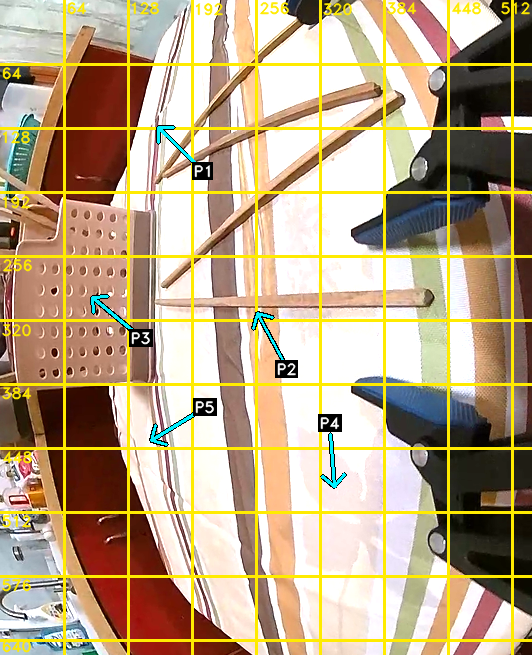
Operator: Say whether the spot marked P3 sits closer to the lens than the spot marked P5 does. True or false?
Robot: True
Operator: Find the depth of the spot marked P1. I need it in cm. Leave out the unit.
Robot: 31.8
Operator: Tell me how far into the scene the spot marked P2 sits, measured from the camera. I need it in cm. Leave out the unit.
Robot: 18.2
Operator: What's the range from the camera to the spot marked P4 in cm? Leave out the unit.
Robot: 14.2
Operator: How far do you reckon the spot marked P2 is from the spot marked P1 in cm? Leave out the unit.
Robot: 30.8
